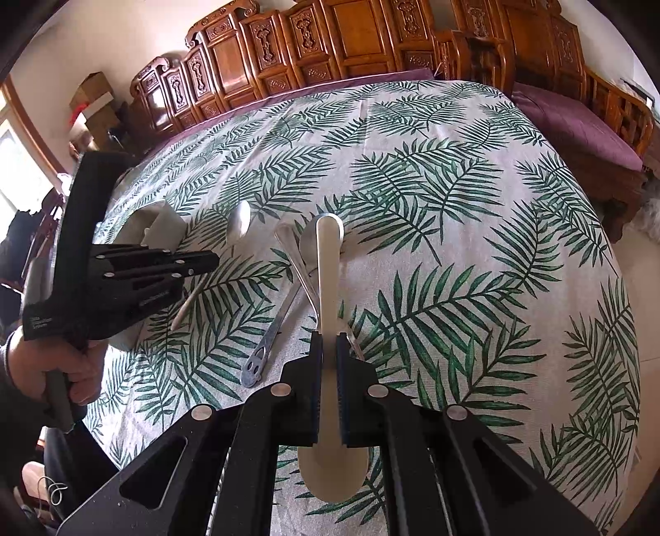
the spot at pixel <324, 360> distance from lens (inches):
4.6
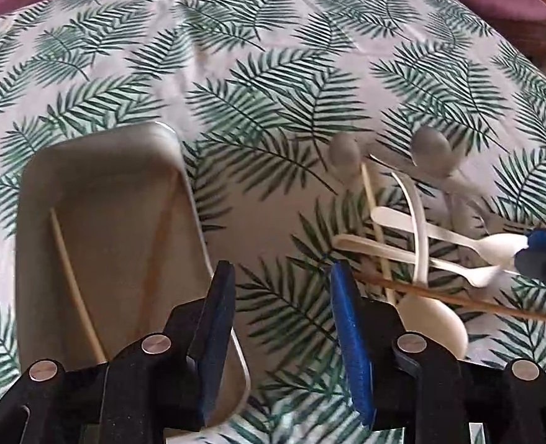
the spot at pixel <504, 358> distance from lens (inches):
9.0
